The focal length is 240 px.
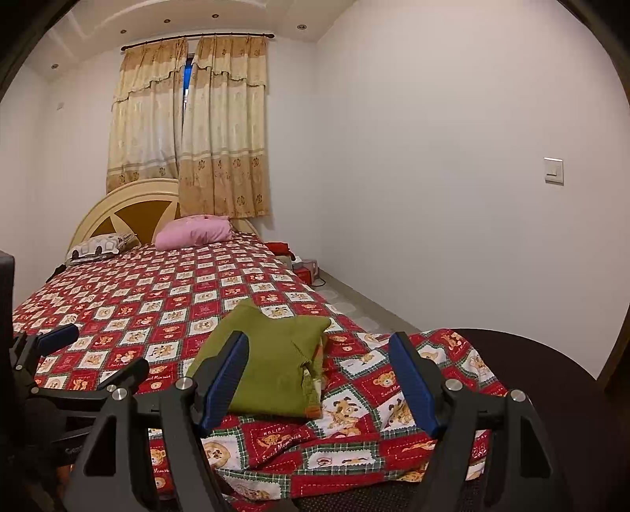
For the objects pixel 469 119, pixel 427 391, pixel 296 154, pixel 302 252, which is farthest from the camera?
pixel 302 252

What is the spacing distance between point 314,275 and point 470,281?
159.6 centimetres

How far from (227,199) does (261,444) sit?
195.8cm

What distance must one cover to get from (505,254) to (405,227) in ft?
2.119

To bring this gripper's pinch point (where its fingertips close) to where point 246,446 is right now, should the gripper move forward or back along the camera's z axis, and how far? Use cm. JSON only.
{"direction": "forward", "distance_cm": 11.7}

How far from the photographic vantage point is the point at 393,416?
0.287 metres

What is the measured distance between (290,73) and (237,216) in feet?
5.197

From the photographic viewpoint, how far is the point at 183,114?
154.1cm

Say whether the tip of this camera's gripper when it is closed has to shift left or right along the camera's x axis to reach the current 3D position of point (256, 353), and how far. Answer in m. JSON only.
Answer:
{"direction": "left", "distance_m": 0.093}

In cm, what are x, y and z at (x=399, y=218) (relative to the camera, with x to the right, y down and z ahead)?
(50.3, -32.3, 138.8)

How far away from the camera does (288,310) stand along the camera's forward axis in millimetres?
644

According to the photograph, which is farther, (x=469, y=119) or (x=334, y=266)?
(x=334, y=266)

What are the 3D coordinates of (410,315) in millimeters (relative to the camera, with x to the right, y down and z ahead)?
(600, 279, 1458)

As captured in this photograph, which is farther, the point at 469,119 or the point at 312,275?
the point at 312,275

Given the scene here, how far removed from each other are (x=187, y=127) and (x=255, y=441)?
7.227 feet

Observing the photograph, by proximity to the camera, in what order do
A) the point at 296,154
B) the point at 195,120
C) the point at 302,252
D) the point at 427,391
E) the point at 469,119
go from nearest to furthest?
the point at 427,391
the point at 469,119
the point at 195,120
the point at 296,154
the point at 302,252

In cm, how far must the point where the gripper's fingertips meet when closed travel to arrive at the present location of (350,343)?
40.6

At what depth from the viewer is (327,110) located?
1.803 metres

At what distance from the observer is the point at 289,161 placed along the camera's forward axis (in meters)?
2.102

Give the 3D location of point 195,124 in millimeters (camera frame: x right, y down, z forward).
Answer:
(-1024, -1257, 1596)

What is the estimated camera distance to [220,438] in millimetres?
250

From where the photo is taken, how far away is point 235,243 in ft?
5.005

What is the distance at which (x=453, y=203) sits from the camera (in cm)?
101.9

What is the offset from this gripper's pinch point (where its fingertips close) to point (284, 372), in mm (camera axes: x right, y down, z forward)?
(-45, 104, 190)

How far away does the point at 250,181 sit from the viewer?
1940mm

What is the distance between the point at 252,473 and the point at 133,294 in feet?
2.703
